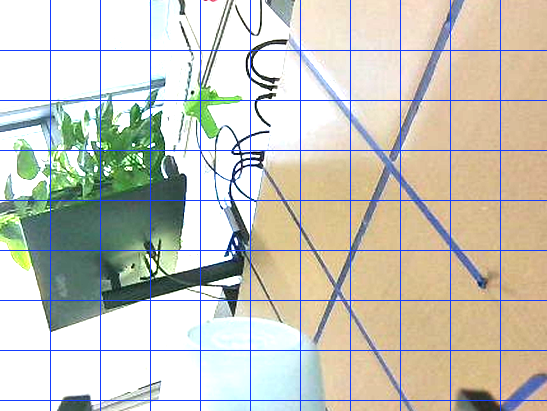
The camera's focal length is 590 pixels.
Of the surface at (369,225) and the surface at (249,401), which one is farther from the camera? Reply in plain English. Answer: The surface at (369,225) lies farther out.
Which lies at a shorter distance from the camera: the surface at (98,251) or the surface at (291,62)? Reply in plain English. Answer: Looks like the surface at (291,62).
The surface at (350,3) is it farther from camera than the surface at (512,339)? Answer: Yes.
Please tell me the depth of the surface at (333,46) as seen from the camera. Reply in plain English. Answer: 0.662 meters from the camera.
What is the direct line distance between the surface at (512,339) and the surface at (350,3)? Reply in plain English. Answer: About 0.357 meters.
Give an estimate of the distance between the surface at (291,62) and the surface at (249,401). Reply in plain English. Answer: Around 0.611 meters, point to point.
